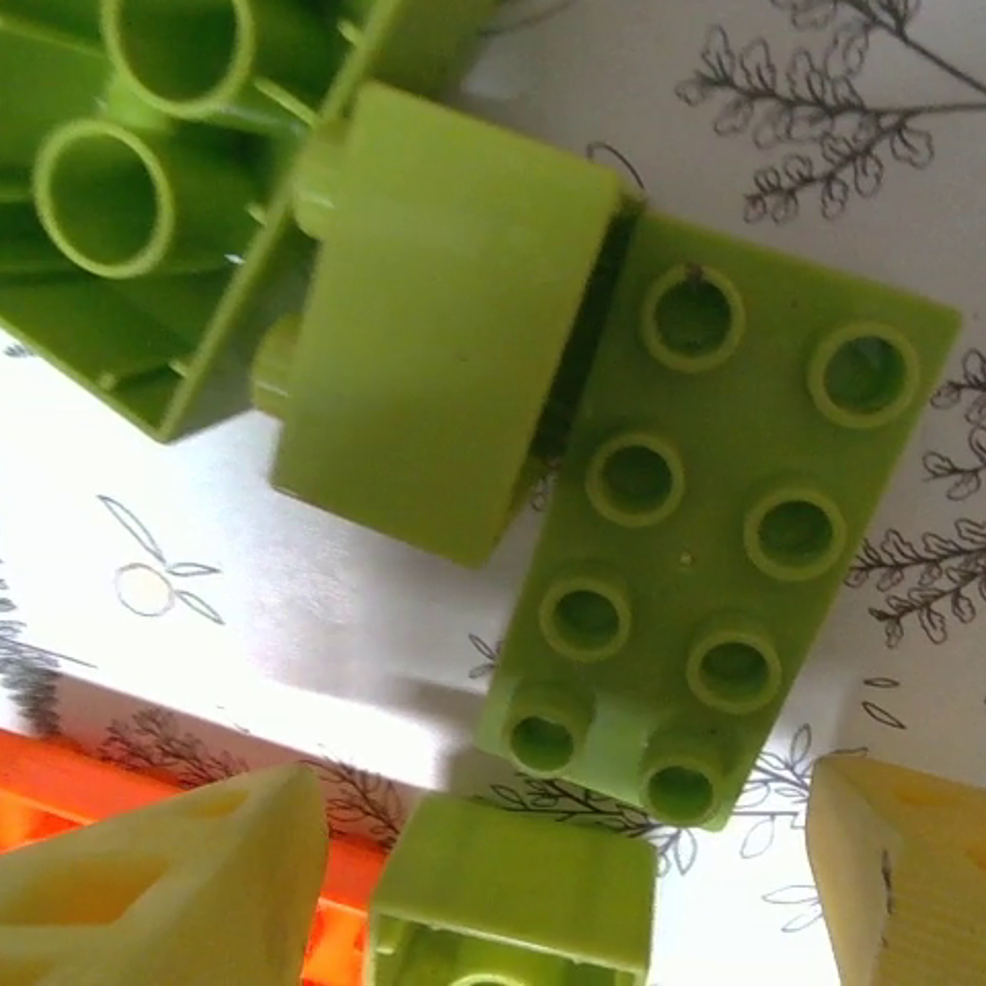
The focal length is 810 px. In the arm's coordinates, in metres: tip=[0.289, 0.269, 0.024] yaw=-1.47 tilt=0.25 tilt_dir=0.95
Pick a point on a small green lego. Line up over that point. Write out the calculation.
Small green lego: at (508, 913)
Spot straight below the gripper: (567, 794)
Error right in the picture ≈ -0.006 m
Error up in the picture ≈ -0.009 m
Picture right, in the arm's axes = (cos(yaw), sin(yaw)) = (cos(-1.47), sin(-1.47)) = (0.101, -0.995)
Picture up, in the arm's axes = (-sin(yaw), cos(yaw)) = (0.995, 0.101)
Move = error right × picture right + error up × picture up = -0.006 × (0.101, -0.995) + (-0.009) × (0.995, 0.101) = (-0.010, 0.005) m
New position = tip + move = (0.289, 0.269) + (-0.010, 0.005) = (0.279, 0.274) m
Distance to move = √((-0.010)² + 0.005²) = 0.011 m
Already lined up (within 0.02 m)? 0.011 < 0.02, so yes
